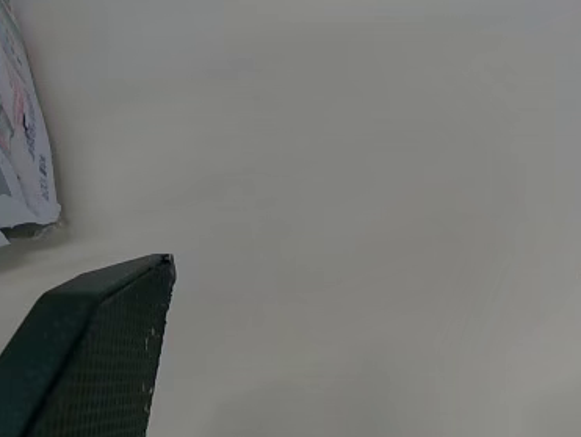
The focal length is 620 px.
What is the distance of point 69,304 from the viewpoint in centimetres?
7.4

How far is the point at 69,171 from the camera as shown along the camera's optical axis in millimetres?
204

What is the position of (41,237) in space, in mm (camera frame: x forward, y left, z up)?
(190, 75, -6)

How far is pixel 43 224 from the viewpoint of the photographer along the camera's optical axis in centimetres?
17.7

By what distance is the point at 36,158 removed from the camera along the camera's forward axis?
0.592 feet

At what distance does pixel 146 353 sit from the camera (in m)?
0.09

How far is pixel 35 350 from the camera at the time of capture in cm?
6.7

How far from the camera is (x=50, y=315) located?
0.07 meters

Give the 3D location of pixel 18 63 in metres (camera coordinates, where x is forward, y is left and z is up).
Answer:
(0.202, 0.086, 0.049)

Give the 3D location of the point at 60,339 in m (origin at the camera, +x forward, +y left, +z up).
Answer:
(0.068, 0.025, -0.013)

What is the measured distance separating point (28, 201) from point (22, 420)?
0.396 ft

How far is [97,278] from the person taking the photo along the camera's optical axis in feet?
0.28

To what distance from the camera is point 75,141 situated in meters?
0.21
